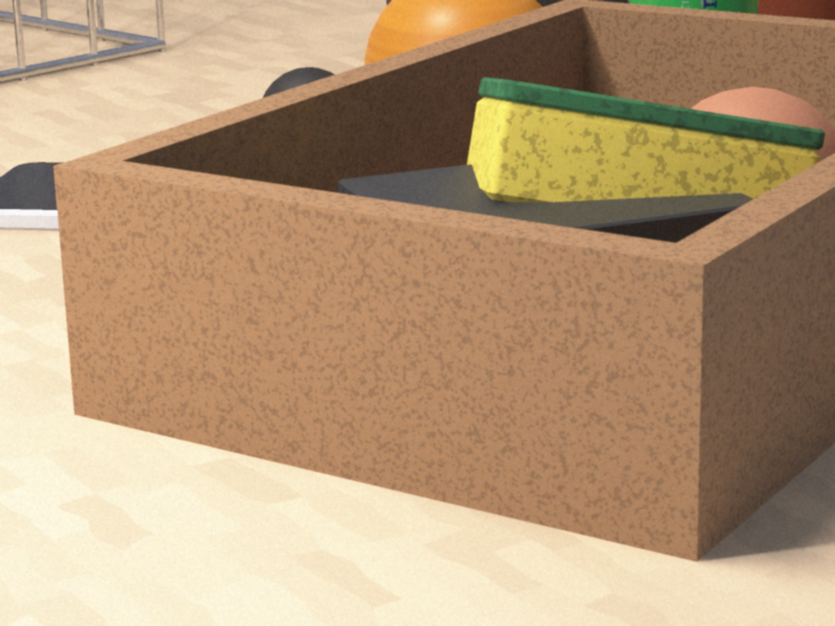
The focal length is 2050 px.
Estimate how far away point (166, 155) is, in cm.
59.6
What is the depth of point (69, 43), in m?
1.151
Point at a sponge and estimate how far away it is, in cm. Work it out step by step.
Position in the image: (624, 147)
Edge pixels: (638, 197), (653, 103)
Apparent size = √((653 − 638)² + (197 − 103)²) = 95 px
Real size ≈ 2.7 cm
Depth = focal length × real size ÷ apparent size = 2050 × 2.7 ÷ 95 = 58.3 cm
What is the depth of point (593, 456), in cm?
50.4
